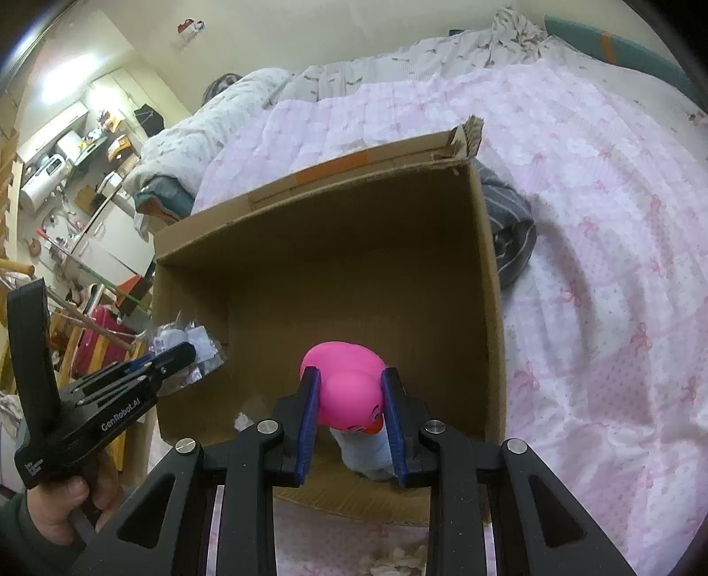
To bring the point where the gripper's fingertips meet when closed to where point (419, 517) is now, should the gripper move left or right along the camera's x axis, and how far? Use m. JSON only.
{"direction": "right", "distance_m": 0.034}

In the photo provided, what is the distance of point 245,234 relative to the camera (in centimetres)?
18.8

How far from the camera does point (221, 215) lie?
0.307 m

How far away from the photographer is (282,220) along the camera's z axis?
0.172 metres

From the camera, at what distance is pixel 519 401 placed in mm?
174

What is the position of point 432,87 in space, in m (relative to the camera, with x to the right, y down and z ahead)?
(0.201, -0.543, 0.490)

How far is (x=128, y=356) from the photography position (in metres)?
1.183

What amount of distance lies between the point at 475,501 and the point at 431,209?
0.156 meters

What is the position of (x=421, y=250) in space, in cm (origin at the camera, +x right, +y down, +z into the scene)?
(5.8, -4.7, 21.7)

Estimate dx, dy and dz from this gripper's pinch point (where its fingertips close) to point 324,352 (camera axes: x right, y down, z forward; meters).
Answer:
(-0.015, -0.015, 0.003)

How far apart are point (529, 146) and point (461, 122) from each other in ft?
0.515

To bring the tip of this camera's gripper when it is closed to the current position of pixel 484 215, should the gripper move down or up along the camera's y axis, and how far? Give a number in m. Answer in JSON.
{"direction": "up", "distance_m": 0.078}

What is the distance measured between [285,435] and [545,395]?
19.8 centimetres

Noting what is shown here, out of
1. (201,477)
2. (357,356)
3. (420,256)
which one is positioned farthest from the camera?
(420,256)

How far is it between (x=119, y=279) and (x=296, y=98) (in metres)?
2.279

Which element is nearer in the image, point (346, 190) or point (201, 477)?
point (201, 477)

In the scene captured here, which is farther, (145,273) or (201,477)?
(145,273)

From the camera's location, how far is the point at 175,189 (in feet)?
1.511

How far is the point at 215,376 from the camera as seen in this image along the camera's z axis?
276mm

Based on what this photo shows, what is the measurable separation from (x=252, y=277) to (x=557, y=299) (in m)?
0.315

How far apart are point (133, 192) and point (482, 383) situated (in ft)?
2.471

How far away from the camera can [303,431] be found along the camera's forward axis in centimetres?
7.9

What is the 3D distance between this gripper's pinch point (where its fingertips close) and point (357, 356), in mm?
13

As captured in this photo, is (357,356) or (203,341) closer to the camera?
(357,356)

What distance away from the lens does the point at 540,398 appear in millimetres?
168

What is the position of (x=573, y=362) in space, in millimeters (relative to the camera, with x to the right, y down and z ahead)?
(185, 46, 169)

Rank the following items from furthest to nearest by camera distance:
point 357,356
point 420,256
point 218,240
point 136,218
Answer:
point 136,218 > point 420,256 > point 218,240 > point 357,356
